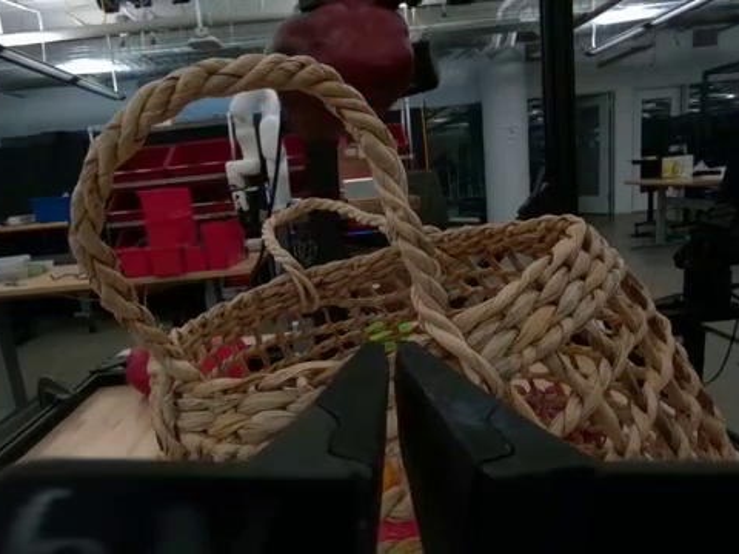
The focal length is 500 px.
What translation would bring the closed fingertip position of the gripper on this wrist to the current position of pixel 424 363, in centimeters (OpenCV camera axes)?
(0.4, -0.4, -1.8)

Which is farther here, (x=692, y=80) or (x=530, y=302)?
(x=692, y=80)

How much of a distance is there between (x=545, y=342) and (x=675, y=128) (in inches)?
230.36

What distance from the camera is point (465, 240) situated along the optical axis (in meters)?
0.281

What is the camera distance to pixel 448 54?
484.7 cm

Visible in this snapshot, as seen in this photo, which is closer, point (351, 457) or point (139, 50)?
point (351, 457)

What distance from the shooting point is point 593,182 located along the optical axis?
521.7 cm

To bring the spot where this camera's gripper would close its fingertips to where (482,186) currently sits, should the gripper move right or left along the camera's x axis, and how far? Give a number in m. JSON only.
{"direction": "right", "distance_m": 1.130}

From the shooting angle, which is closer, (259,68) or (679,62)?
(259,68)

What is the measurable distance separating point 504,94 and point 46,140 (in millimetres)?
4424

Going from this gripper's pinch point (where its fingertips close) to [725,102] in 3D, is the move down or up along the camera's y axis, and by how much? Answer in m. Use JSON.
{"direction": "up", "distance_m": 1.667}

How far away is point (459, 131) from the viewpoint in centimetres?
487.5

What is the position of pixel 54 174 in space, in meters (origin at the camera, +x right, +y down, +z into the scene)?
(-3.020, -0.981, 4.646)

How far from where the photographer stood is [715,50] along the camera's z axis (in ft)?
16.253

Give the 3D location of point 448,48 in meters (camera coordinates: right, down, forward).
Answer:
(0.761, -2.207, 4.840)

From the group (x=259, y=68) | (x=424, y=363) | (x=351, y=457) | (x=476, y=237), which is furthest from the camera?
(x=476, y=237)

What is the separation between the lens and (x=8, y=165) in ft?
15.129

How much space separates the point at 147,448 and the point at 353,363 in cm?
56.1

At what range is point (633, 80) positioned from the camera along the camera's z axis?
5056mm

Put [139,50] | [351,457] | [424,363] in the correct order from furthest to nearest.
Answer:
1. [139,50]
2. [424,363]
3. [351,457]

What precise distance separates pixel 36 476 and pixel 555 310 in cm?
14.0

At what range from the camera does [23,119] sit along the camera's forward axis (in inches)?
185.73

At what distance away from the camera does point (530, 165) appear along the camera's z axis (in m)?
4.992

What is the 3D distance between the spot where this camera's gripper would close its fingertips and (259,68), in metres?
0.084

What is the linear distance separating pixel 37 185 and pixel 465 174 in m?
4.163

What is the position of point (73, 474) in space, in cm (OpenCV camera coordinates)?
(-2.0, 1.3, 3.2)
